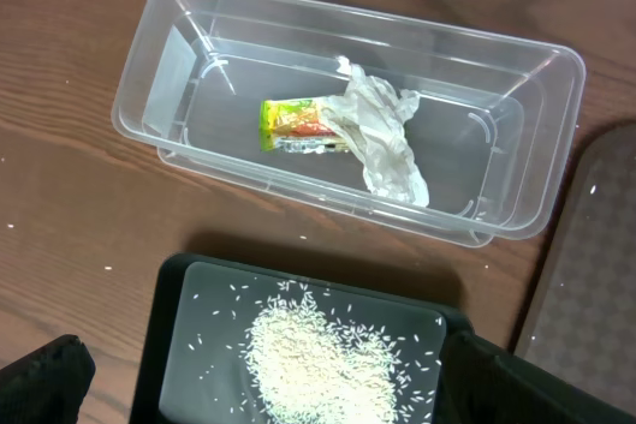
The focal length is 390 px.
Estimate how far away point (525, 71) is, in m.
0.284
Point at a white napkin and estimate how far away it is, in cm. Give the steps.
Location: (367, 114)
Edge pixels: (366, 76), (378, 195)
Size in pixels = sqrt((378 - 366)**2 + (195 - 76)**2) = 120 px
Actual size ~ 10.1 cm
Depth = focal length * actual size / size in pixels = 390 * 10.1 / 120 = 32.8 cm
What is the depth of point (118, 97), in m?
0.307
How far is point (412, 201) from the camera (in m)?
0.340
